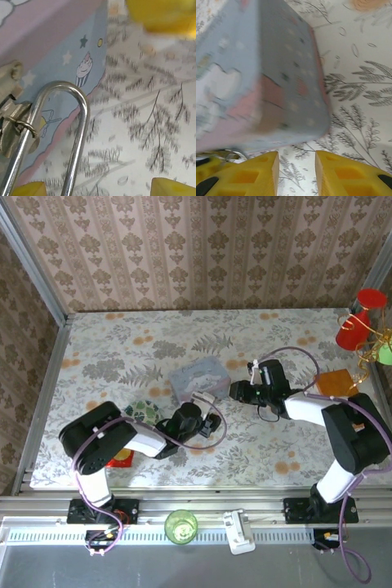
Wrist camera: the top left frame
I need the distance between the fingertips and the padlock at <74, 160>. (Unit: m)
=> 0.016 metres.
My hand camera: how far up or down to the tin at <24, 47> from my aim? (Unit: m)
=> Up 0.059 metres.
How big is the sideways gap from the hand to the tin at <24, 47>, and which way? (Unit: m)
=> Left 0.024 metres.
